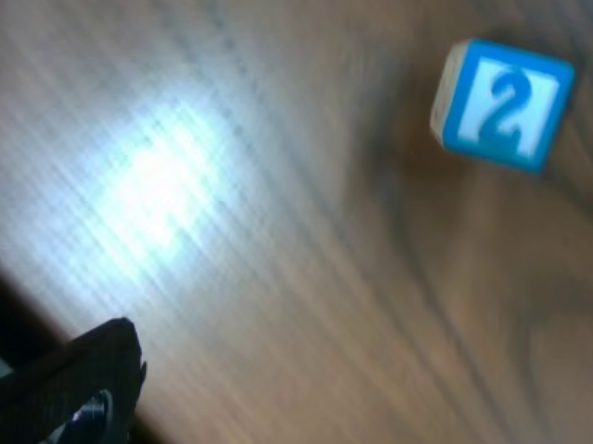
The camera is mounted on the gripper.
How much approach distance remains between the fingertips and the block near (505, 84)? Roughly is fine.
2 inches
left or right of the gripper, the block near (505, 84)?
right
